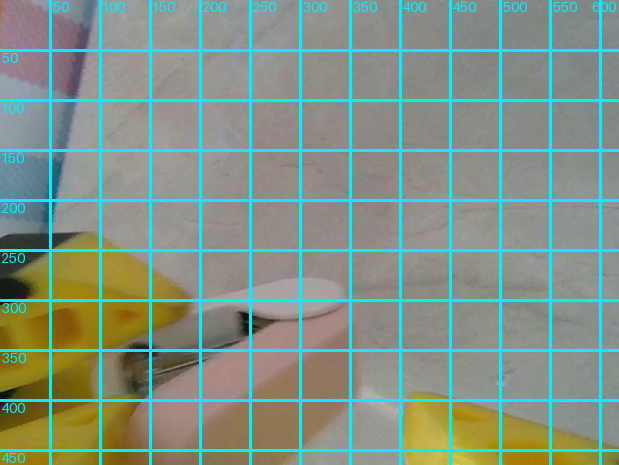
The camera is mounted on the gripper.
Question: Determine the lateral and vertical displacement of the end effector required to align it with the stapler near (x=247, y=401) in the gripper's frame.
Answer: 5 mm to the left and 8 mm up.

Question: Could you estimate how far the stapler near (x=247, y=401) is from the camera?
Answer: It's roughly 87 mm from the lens.

